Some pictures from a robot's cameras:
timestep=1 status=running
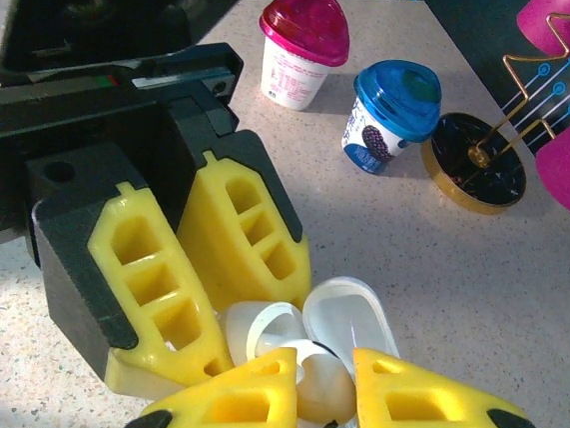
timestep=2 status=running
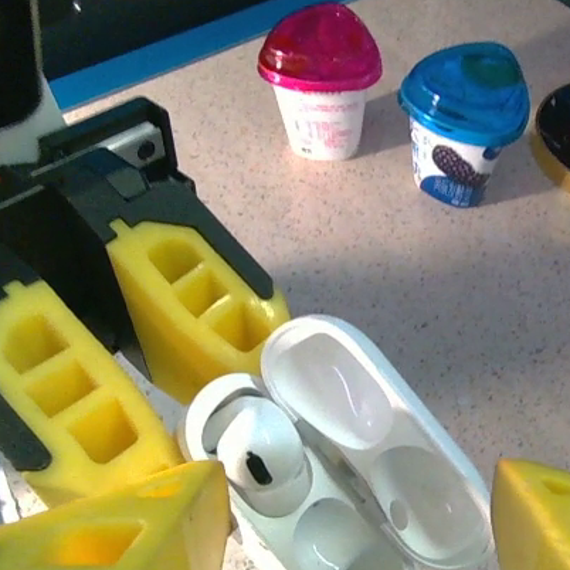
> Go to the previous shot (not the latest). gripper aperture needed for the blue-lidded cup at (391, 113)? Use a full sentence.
Width-wise, the blue-lidded cup at (391, 113) comes in at 9.0 centimeters.
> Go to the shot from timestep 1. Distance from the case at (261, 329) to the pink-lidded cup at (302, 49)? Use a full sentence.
The pink-lidded cup at (302, 49) and the case at (261, 329) sit about 36.0 centimeters from each other.
